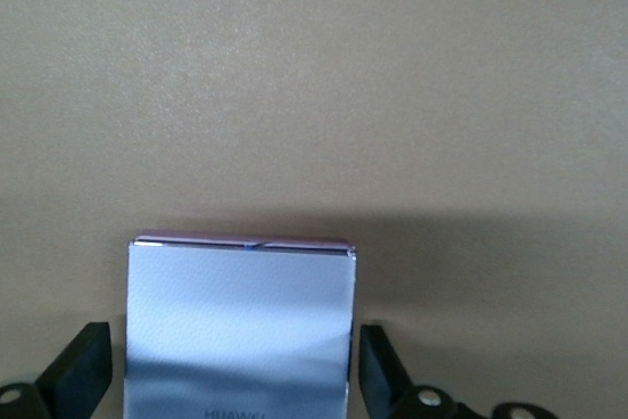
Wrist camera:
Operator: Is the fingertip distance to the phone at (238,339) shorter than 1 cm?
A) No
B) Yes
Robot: A) No
